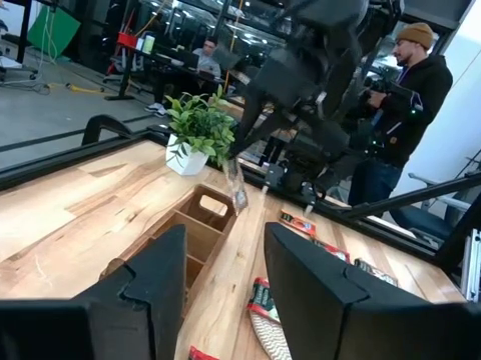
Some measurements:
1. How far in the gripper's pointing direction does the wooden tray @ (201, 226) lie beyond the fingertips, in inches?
10.3
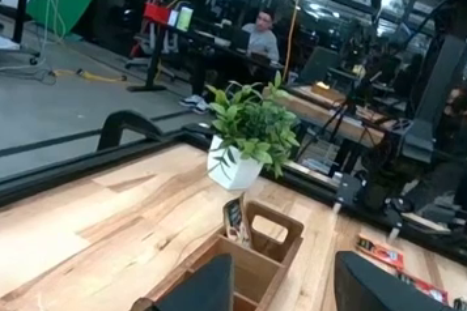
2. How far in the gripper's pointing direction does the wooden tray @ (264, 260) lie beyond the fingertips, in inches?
10.2
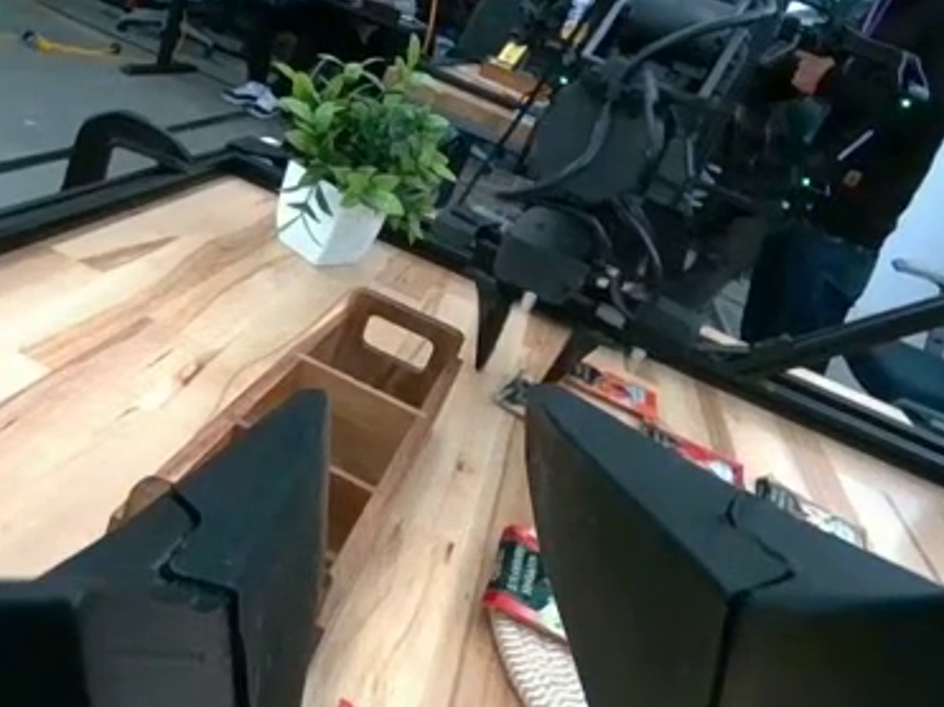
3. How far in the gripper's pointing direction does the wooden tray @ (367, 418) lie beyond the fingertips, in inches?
10.3
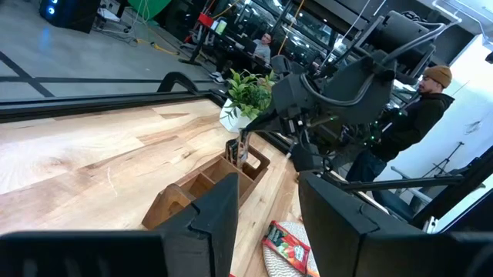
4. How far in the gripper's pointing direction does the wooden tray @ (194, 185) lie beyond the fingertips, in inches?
8.0
